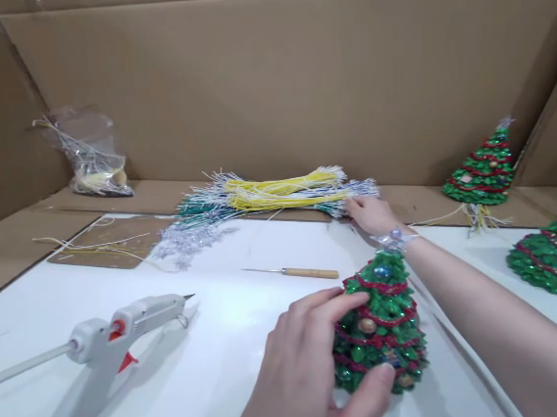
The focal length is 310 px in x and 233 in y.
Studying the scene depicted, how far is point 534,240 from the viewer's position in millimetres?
401

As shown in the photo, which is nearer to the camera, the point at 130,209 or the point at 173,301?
the point at 173,301

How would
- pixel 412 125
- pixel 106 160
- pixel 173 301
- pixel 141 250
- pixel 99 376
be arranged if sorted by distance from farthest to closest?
pixel 106 160 → pixel 412 125 → pixel 141 250 → pixel 173 301 → pixel 99 376

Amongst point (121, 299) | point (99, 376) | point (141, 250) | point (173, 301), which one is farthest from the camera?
point (141, 250)

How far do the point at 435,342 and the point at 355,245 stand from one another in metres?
0.183

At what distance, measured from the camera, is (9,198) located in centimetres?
54.7

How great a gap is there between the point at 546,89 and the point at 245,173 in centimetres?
56.2

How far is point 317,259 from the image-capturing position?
17.48 inches

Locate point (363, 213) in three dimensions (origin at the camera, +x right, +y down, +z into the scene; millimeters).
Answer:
(120, 9, 446)

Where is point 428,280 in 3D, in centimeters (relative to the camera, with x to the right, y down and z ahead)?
(14.4, 9.1, 31.4)

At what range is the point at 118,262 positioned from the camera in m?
0.437

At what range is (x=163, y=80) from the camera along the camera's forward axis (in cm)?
54.7

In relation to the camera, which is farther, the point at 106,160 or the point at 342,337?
the point at 106,160

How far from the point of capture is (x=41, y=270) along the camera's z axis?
1.383ft

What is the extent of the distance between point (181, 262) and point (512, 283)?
427 mm

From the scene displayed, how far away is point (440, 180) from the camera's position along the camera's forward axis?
0.636 metres

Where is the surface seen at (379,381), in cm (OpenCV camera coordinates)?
(6.4, 14.7, 21.6)

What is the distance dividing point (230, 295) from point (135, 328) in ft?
0.435

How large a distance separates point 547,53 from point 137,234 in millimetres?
750

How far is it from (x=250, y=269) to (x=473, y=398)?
26.3 cm

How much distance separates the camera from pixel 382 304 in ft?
0.785

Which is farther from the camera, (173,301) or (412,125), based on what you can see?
(412,125)

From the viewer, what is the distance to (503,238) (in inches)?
18.94
